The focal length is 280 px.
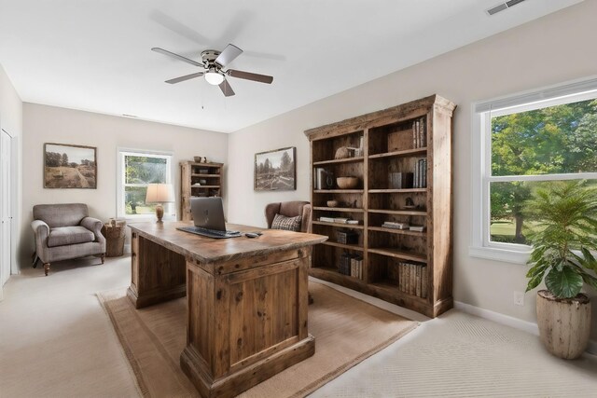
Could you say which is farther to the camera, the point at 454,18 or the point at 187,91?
the point at 187,91

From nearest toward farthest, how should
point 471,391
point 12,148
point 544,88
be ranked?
point 471,391
point 544,88
point 12,148

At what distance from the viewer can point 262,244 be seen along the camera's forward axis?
180cm

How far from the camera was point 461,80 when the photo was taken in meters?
2.75

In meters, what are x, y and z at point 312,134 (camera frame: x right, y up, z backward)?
(0.18, 0.88, -3.84)

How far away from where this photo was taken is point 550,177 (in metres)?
2.30

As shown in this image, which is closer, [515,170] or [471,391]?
[471,391]

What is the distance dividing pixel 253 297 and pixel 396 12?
7.78 feet

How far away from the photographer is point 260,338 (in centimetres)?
176

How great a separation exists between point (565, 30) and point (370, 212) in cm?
217

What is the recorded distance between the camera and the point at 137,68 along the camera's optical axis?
126 inches

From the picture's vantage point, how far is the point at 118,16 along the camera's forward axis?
227 centimetres

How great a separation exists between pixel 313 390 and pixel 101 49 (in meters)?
3.49

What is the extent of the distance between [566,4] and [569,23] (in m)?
0.14

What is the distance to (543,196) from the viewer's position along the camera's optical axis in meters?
2.06

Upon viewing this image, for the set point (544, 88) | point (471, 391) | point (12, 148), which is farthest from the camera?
point (12, 148)

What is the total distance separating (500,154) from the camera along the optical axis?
2.62 m

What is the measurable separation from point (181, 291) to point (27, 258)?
3167mm

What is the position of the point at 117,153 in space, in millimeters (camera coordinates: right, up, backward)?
(-3353, 845, -5207)

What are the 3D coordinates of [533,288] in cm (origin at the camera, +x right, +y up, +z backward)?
(176, -67, -212)

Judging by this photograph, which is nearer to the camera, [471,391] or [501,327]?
[471,391]

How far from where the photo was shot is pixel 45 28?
243 centimetres

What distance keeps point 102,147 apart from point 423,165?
531 cm
